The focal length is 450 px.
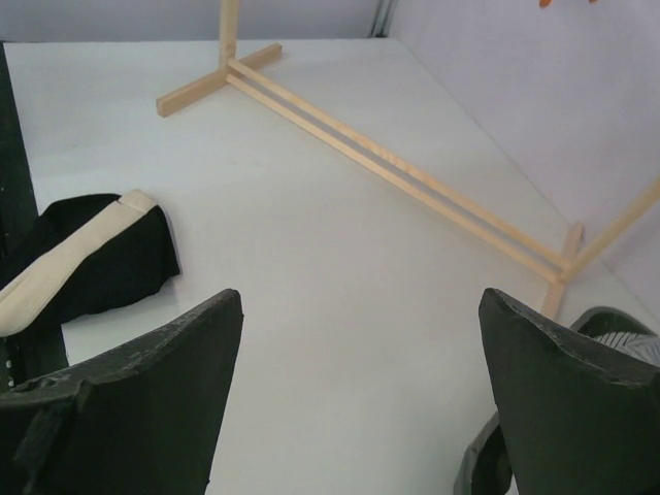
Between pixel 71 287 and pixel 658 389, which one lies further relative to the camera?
pixel 71 287

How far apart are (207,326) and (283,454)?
1.063 ft

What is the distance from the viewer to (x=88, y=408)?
0.226 ft

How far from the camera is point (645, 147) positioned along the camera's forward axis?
0.577 meters

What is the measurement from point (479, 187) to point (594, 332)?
292mm

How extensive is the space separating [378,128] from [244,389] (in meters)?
0.480

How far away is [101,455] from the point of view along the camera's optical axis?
7.2 centimetres

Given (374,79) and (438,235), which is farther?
(374,79)

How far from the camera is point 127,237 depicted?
466 mm

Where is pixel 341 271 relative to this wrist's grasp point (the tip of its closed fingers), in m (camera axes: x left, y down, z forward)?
(-0.004, 0.012, 0.387)

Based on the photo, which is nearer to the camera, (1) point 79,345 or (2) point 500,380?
(2) point 500,380

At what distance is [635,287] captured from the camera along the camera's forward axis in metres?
0.629

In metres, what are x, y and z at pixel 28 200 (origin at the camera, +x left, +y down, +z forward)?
(0.333, -0.052, 0.517)

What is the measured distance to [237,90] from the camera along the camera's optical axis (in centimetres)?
71.4

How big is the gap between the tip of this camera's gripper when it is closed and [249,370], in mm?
321

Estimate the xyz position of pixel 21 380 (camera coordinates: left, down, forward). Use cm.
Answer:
(26.4, 11.4, 40.2)

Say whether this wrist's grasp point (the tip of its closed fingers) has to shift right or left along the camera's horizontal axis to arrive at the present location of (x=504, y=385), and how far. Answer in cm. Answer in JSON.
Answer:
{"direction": "right", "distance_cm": 3.9}

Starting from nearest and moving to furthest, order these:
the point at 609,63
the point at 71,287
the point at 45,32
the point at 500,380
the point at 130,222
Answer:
the point at 500,380 < the point at 71,287 < the point at 130,222 < the point at 609,63 < the point at 45,32

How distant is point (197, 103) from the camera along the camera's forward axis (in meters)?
0.674

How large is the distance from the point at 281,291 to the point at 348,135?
27.1 cm

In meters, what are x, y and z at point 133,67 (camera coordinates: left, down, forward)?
(0.295, -0.272, 0.693)

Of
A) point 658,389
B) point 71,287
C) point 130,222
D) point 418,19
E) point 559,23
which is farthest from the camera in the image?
point 418,19

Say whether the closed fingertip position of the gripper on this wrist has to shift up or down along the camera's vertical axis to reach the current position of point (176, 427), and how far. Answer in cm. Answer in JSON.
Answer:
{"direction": "down", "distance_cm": 2.2}

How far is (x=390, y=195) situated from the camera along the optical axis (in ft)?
2.094

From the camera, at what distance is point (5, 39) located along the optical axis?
0.709 meters

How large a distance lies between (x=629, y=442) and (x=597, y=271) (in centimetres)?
66.4

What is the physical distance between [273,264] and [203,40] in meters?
0.551
